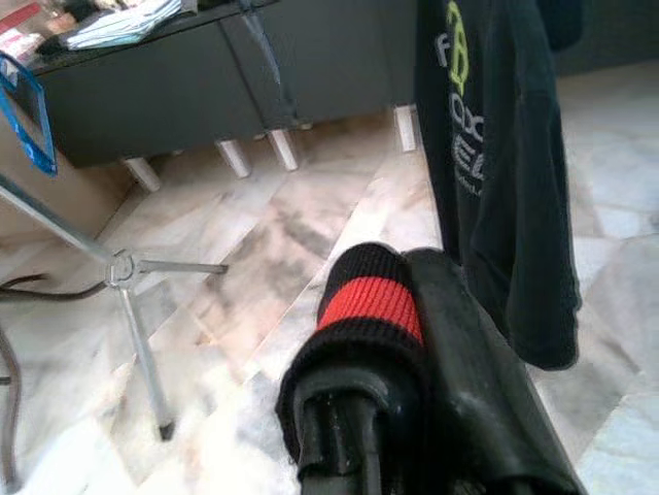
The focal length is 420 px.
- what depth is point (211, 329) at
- 107.5 centimeters
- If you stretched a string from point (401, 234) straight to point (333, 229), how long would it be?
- 20.1 centimeters
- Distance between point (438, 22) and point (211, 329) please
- 90.4 centimeters
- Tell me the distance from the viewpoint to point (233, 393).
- 92.9 centimeters
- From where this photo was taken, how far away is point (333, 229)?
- 119.3 centimeters
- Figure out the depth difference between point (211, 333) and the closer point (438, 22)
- 66.6 centimeters
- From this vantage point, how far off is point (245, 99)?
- 114.9 centimeters
